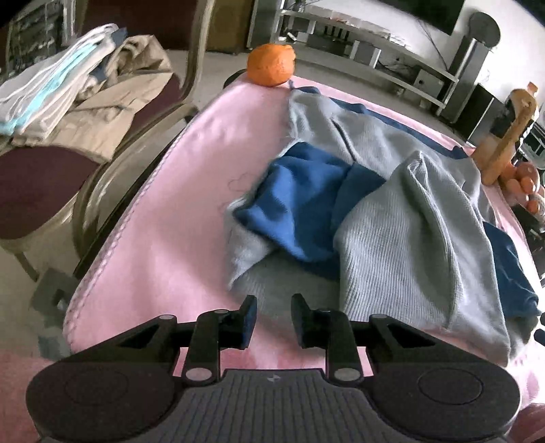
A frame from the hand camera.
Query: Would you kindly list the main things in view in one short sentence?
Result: There is a grey and blue garment on a pink cloth, an orange, a chair with folded fabric on it, a shelf and a black gripper.
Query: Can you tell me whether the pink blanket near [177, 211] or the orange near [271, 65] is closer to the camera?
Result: The pink blanket
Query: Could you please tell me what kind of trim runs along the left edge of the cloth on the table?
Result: A pale, bobbly fringe
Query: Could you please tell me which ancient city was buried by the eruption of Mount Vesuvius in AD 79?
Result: The Roman city of Pompeii was buried by the eruption.
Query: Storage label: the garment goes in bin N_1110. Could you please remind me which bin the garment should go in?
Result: Bin N_1110
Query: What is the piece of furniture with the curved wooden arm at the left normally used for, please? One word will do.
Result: Sitting
